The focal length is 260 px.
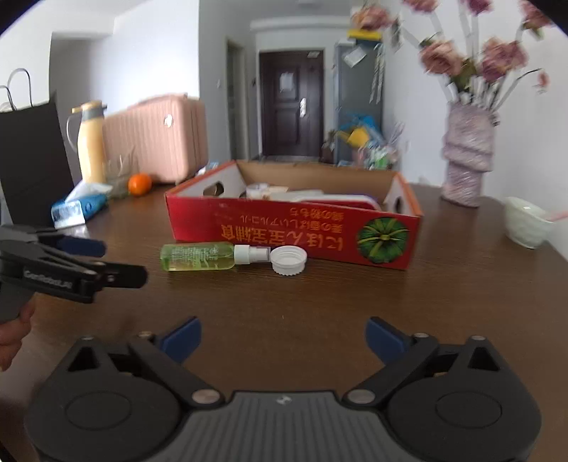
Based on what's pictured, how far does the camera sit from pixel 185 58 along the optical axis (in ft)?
6.896

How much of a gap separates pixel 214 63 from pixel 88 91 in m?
1.879

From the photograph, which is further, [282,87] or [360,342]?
[282,87]

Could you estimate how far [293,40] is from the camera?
3.448 metres

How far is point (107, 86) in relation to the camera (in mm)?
2298

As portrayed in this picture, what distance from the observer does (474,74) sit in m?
0.336

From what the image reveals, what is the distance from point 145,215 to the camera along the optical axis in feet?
1.512

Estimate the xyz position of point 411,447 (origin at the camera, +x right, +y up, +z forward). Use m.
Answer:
(0.025, -0.037, 0.037)

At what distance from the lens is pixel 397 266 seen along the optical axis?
28.8cm

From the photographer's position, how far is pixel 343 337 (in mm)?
211

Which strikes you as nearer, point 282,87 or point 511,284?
point 511,284

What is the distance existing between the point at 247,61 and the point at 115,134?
404.8 centimetres

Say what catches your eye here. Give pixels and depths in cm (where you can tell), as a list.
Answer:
- tissue pack (76, 210): 43.4 cm
- green spray bottle (199, 255): 28.2 cm
- black bag (32, 156)
- yellow flask (91, 142): 60.8 cm
- pale bowl (527, 222)
- white cap (288, 260): 28.2 cm

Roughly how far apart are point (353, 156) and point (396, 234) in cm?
270.2

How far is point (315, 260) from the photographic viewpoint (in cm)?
31.0

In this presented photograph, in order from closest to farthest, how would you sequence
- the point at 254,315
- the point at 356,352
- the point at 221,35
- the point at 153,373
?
1. the point at 153,373
2. the point at 356,352
3. the point at 254,315
4. the point at 221,35

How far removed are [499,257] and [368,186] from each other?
10.49 inches

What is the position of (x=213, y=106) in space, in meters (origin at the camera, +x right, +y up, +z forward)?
(-0.859, 1.792, 2.708)
